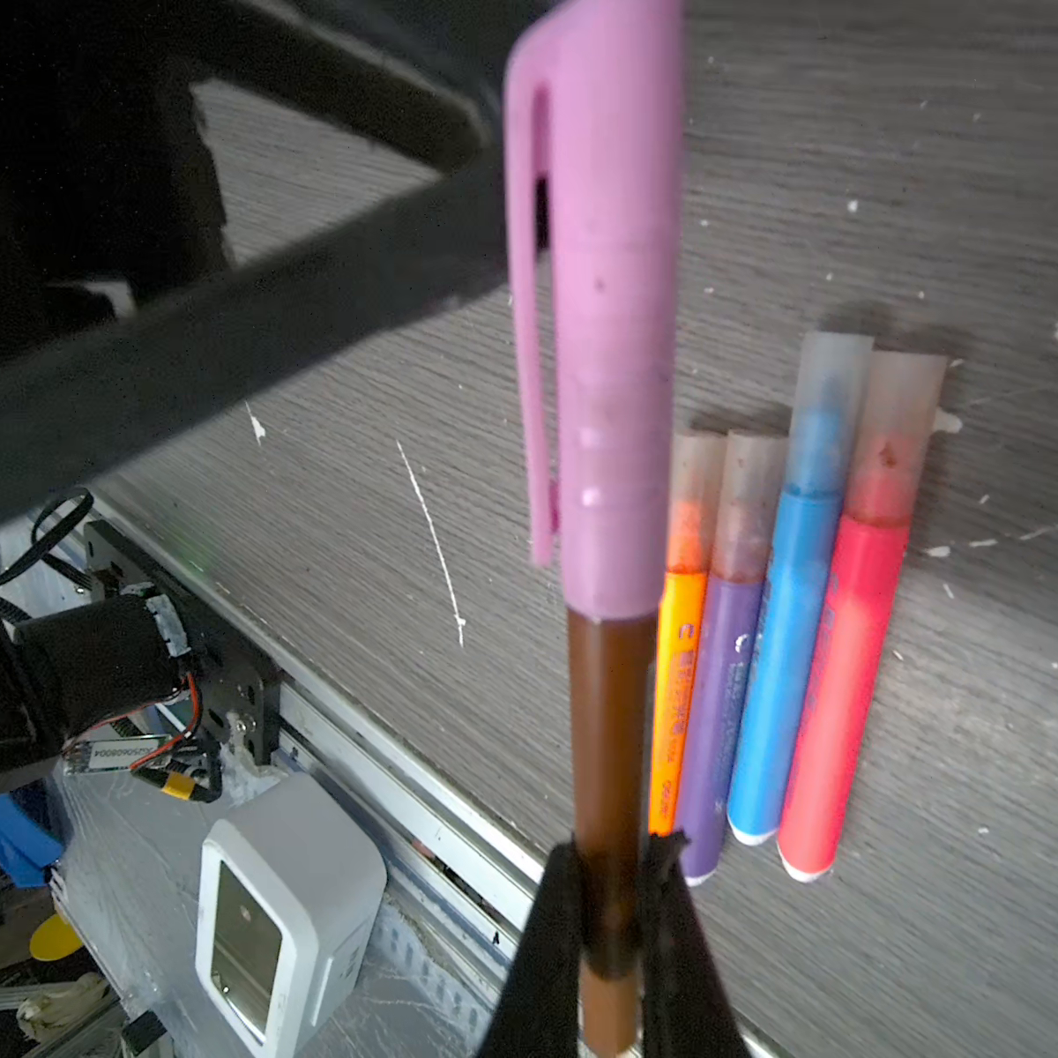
physical length of the pink pen located at <904, 387> (cm):
13
the pink pen located at <904, 387> depth (from camera) (cm):
13
